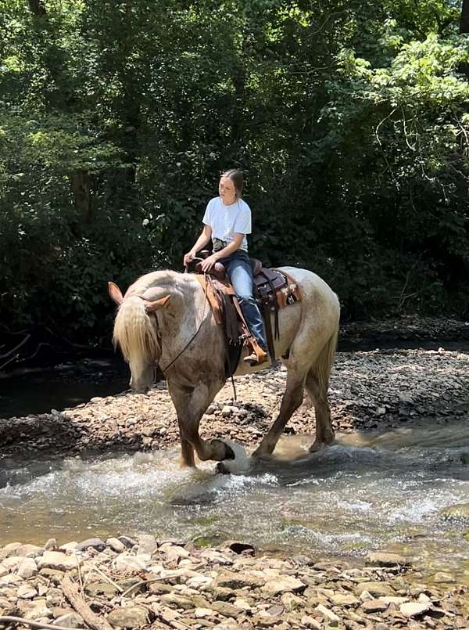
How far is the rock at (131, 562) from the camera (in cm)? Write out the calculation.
Endpoints: (112, 561), (147, 565)
Actual size ≈ 21.5 cm
Size in the image = √((147 − 112)² + (565 − 561)²) = 35 px
Focal length ≈ 670 px
Distance = focal length × actual size ÷ size in the image = 670 × 21.5 ÷ 35 = 411.6 cm
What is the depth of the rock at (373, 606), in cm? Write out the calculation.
Endpoints: (361, 607), (389, 604)
Actual size ≈ 15.6 cm
Size in the image = √((389 − 361)² + (607 − 604)²) = 28 px
Distance = focal length × actual size ÷ size in the image = 670 × 15.6 ÷ 28 = 373.3 cm
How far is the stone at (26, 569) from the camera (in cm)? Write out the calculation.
Endpoints: (26, 557), (26, 578)
Actual size ≈ 12.3 cm
Size in the image = 578 − 557 = 21 px
Distance = focal length × actual size ÷ size in the image = 670 × 12.3 ÷ 21 = 392.4 cm
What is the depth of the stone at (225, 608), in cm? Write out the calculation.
Endpoints: (211, 603), (242, 612)
Actual size ≈ 16.9 cm
Size in the image = √((242 − 211)² + (612 − 603)²) = 32 px
Distance = focal length × actual size ÷ size in the image = 670 × 16.9 ÷ 32 = 353.8 cm
